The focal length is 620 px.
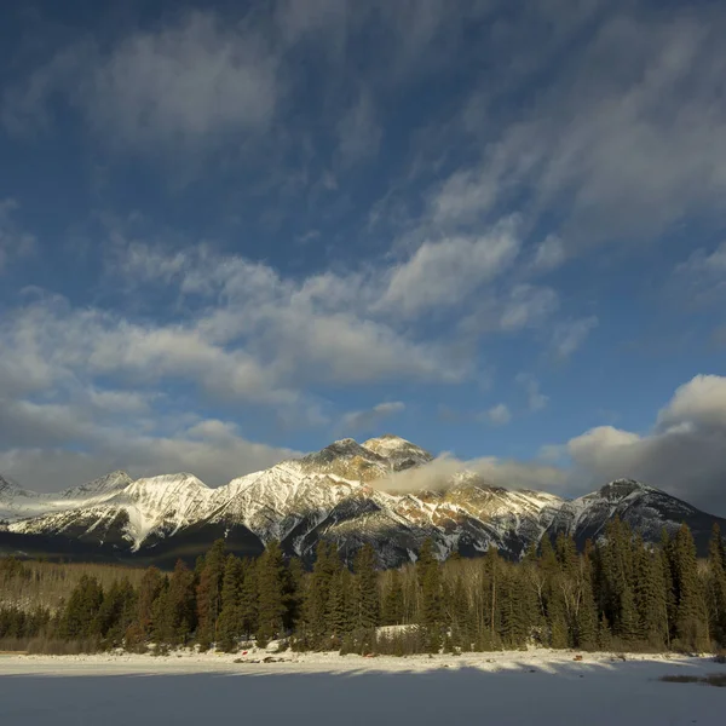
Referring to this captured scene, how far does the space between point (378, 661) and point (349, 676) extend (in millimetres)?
26126

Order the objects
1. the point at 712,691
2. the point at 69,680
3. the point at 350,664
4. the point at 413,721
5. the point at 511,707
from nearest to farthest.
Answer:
the point at 413,721 < the point at 511,707 < the point at 712,691 < the point at 69,680 < the point at 350,664

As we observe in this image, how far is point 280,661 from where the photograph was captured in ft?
260

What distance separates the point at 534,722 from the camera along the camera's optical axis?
22.3 metres

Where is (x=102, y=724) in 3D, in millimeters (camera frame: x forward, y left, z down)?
(21953, 9267, 12836)

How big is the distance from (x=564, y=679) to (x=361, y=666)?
85.1 ft

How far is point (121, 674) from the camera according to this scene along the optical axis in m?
53.8

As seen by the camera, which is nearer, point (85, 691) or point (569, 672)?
point (85, 691)

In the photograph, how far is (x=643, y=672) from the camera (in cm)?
5000

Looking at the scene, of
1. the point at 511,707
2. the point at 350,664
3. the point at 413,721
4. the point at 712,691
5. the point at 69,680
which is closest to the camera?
the point at 413,721

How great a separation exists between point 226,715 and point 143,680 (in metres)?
23.4

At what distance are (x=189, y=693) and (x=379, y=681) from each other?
13.6m

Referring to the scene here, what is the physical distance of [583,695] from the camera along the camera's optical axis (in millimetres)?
32406

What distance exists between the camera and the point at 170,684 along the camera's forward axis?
40.9 meters

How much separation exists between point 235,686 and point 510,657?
156 feet

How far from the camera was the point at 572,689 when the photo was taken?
1405 inches

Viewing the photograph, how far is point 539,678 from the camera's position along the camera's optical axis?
43.8 metres

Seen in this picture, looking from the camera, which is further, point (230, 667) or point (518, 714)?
point (230, 667)

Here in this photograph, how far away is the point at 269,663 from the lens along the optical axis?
76.1 m

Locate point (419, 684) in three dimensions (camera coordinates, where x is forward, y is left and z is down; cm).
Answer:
(3925, -358, 2041)

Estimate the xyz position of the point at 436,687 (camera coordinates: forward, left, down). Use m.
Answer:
(36.66, -4.34, 19.28)

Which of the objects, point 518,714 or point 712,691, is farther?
point 712,691

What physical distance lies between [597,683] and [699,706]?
41.9ft
